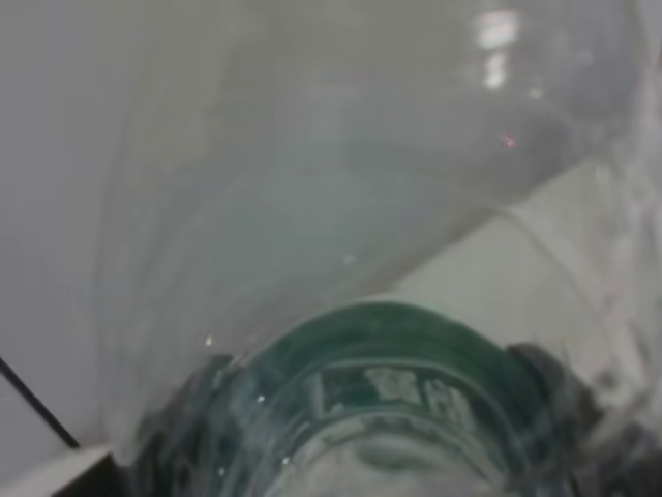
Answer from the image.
1. How much distance separates the camera from point (70, 121)?
26.2 cm
2. Please tell me the depth of point (33, 273) as seen from the camera.
26.3 cm
3. the depth at point (29, 309)?
26.3 cm
4. depth from camera for point (36, 33)
25.6 cm
